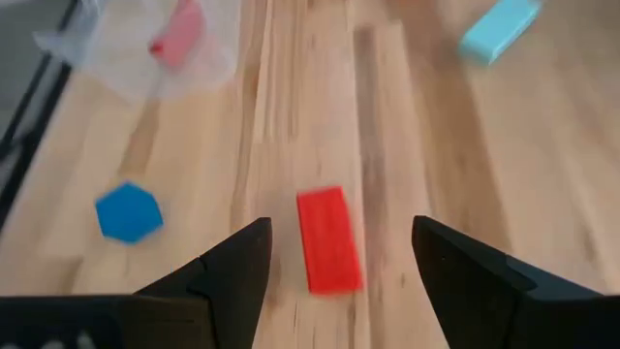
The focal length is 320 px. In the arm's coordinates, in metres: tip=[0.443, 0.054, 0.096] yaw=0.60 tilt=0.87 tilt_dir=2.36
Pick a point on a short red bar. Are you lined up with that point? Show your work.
Short red bar: pixel (327, 238)
Spot straight below the gripper: (368, 279)
Error right in the image ≈ -0.020 m
Error up in the image ≈ 0.019 m
Image right, in the arm's axes = (cos(yaw), sin(yaw)) = (cos(0.60), sin(0.60)) = (0.825, 0.565)
Image up, in the arm's axes = (-sin(yaw), cos(yaw)) = (-0.565, 0.825)
Move = error right × image right + error up × image up = -0.020 × (0.825, 0.565) + 0.019 × (-0.565, 0.825) = (-0.027, 0.004) m
New position = tip + move = (0.443, 0.054) + (-0.027, 0.004) = (0.416, 0.058) m
Length of the move = √((-0.027)² + 0.004²) = 0.027 m
Lined up (within 0.02 m)? 0.027 ≥ 0.02, so no
